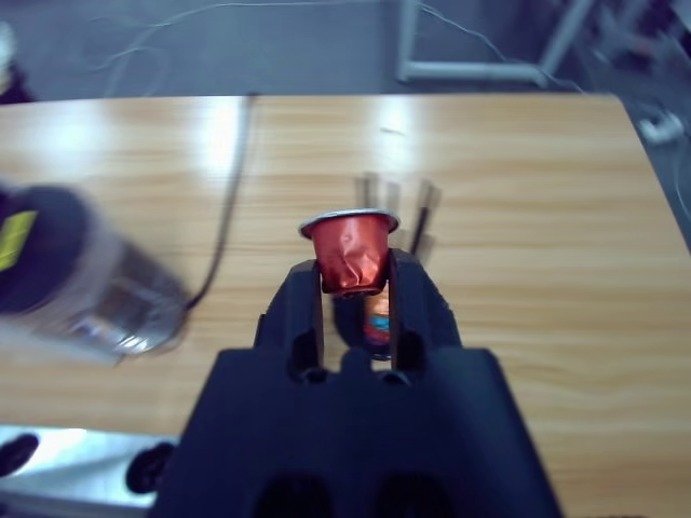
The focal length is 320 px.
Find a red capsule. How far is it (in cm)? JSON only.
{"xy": [349, 237], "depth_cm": 11.2}
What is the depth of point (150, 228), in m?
0.415
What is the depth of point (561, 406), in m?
0.328
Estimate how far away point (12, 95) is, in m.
1.300
